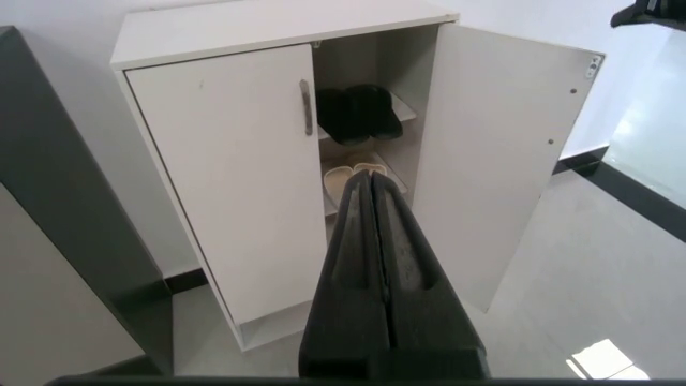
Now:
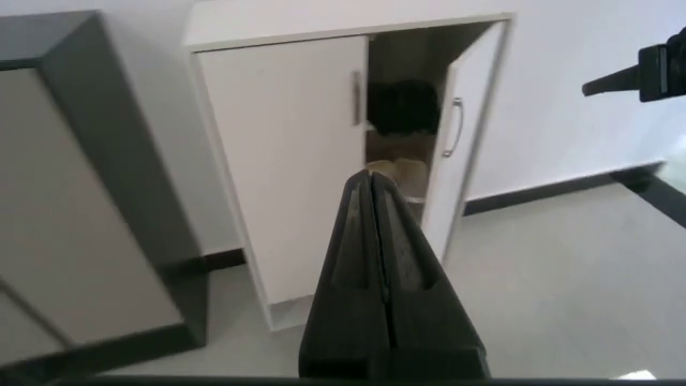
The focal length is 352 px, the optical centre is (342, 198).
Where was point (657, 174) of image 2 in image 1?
[604, 159]
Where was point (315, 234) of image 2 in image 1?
[278, 249]
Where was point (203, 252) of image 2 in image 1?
[163, 275]
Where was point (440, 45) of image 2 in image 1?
[389, 48]
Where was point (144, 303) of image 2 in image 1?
[97, 340]
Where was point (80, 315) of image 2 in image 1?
[23, 362]
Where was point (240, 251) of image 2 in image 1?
[201, 271]
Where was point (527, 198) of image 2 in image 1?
hidden
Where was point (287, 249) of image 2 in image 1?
[250, 267]
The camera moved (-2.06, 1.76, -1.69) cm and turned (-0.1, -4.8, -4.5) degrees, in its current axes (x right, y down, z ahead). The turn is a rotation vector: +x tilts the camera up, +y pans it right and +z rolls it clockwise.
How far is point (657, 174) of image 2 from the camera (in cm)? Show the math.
Match in image 1: (604, 159)
Lens distortion: small
Corrected for the turn = (604, 159) rotated by (0.1, 4.8, 4.5) degrees = (656, 179)
Shift in y = 179 - 174 = 5 px, too small to triangulate
Depth by eye ≈ 135.6 cm
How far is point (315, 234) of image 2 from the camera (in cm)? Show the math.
Match in image 1: (278, 249)
Lens distortion: small
Corrected for the turn = (278, 249) rotated by (0.1, 4.8, 4.5) degrees = (304, 244)
Shift in x = 304 - 315 = -11 px
Pixels from centre = 304 - 342 = -38 px
Depth = (focal length · move right - pixels from centre · move ahead) / shift = (352 · (-2.06) - (-38) · (-1.69)) / (-11) = (-725.12 - 64.22) / (-11) = -789.34 / (-11) = 71.8 cm
